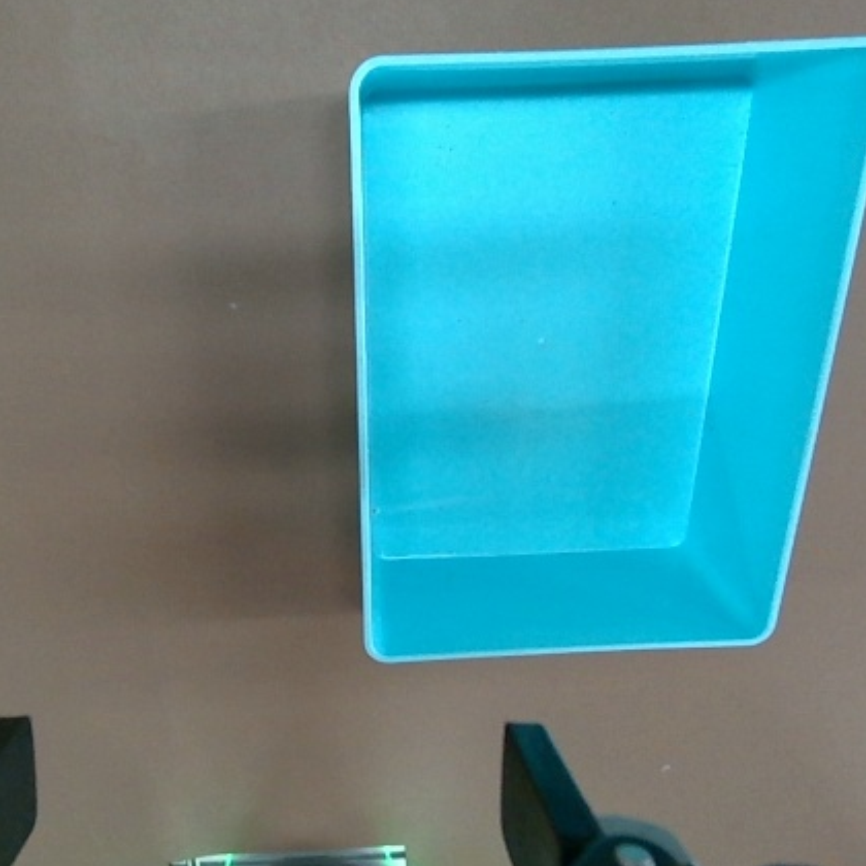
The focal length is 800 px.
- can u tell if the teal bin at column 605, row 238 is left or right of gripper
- right
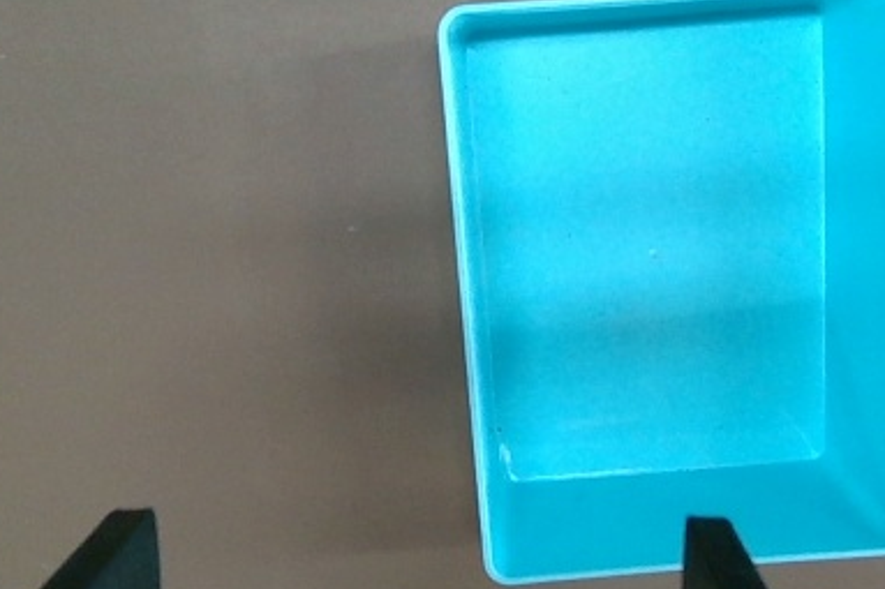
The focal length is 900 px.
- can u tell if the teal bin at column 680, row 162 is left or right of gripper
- right
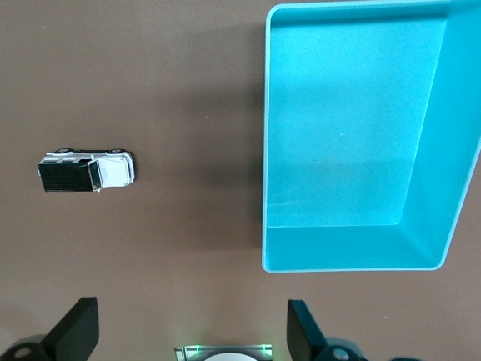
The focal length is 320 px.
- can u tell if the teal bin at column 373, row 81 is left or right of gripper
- right
